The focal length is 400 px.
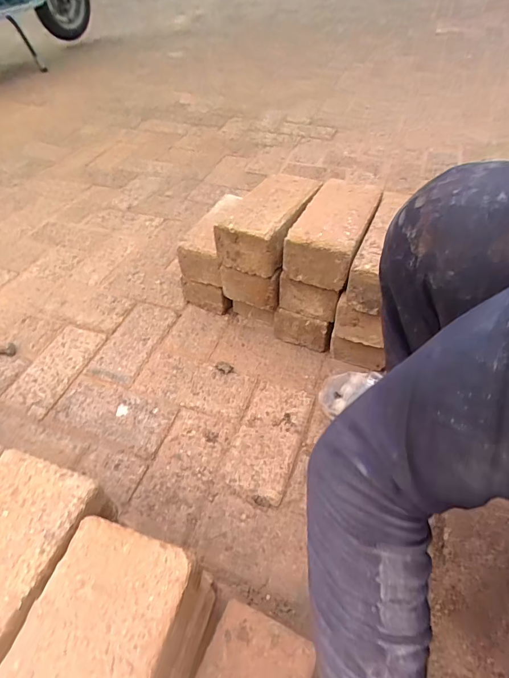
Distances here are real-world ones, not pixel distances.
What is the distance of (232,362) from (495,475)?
581 millimetres

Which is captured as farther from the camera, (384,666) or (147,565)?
(147,565)

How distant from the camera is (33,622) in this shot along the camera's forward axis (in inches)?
11.29

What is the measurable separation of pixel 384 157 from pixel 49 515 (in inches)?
53.12

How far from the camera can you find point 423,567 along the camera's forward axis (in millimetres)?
226

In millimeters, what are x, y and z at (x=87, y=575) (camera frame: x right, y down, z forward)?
(-128, 181, 304)

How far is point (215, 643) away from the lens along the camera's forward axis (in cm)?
40.3

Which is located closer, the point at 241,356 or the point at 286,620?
the point at 286,620

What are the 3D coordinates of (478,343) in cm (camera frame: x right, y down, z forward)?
(10.6, 0.2, 18.8)

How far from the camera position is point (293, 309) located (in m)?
0.710

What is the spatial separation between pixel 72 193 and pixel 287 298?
87.7 cm

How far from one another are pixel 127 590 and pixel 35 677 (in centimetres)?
7.1

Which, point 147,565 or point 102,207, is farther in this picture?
point 102,207

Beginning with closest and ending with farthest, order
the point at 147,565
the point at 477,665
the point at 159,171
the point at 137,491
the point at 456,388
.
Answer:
the point at 456,388, the point at 147,565, the point at 477,665, the point at 137,491, the point at 159,171

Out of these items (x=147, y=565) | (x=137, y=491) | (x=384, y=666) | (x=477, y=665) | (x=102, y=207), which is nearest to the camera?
(x=384, y=666)

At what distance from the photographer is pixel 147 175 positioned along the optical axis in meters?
1.259

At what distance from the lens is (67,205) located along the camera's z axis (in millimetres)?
1172

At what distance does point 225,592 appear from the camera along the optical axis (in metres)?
0.503

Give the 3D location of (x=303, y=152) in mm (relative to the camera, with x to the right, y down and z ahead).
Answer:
(171, -647, 1379)

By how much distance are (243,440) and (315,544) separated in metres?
0.395

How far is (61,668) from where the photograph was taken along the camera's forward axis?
269mm

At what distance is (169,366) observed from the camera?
749mm

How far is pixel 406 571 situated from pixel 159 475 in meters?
0.460
